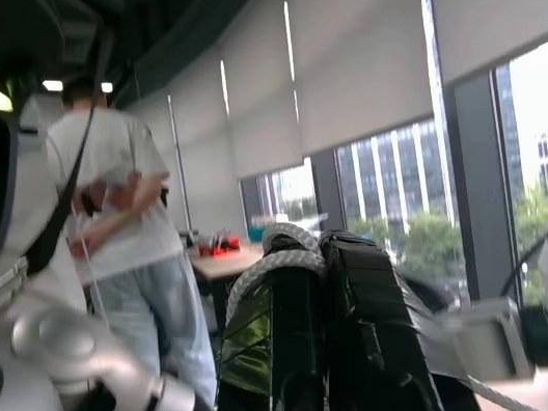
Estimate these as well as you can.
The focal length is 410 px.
The range from the camera to the point at (125, 353) is 27.7 cm.
The distance between the lens and the point at (133, 167) is 111.2 cm.
The distance between the camera and the point at (546, 317) comes out to 27.5 cm.
Given the point at (116, 405) and the point at (249, 284), the farther one from the lens is the point at (116, 405).
